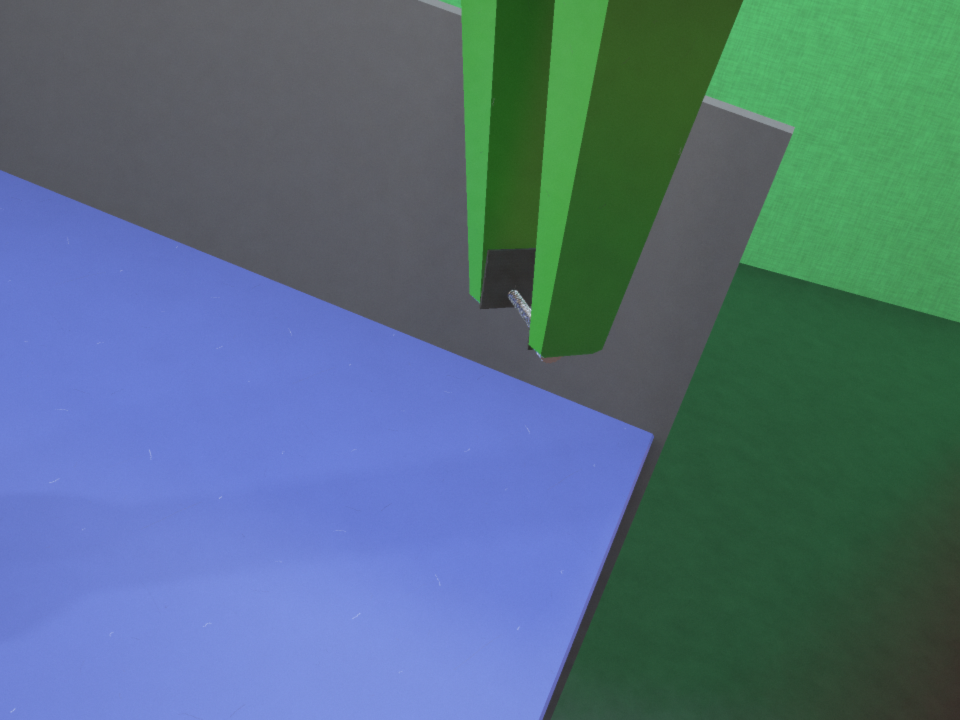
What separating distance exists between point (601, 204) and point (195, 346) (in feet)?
2.33

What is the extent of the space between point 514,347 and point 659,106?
0.75 metres

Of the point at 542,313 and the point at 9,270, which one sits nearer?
the point at 542,313

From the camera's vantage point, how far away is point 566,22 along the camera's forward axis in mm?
242

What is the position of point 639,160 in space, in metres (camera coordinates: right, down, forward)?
(0.034, -0.042, 0.253)

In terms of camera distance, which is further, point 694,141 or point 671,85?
point 694,141

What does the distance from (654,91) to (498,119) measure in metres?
0.05

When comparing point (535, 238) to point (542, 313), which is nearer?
point (542, 313)

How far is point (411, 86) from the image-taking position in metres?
0.93

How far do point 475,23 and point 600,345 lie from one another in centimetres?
8.0

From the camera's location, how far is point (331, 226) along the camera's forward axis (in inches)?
39.44

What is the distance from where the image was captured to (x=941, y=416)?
3247 millimetres

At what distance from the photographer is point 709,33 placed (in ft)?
0.79

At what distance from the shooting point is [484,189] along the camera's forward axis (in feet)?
0.94

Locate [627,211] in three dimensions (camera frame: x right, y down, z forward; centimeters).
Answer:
(3.2, -3.2, 26.0)

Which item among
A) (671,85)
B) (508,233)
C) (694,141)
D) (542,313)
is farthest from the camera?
(694,141)

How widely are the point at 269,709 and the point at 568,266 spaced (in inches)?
17.72

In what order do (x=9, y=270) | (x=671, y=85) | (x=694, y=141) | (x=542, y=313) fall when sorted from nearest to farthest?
(x=671, y=85) → (x=542, y=313) → (x=694, y=141) → (x=9, y=270)

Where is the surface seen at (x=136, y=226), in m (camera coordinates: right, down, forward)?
(-0.304, -0.118, 1.061)

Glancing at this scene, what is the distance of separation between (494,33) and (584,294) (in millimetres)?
62

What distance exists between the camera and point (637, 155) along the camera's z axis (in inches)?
9.92

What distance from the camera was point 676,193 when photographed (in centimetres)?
89.9

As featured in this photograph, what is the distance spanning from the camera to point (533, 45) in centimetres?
27.6
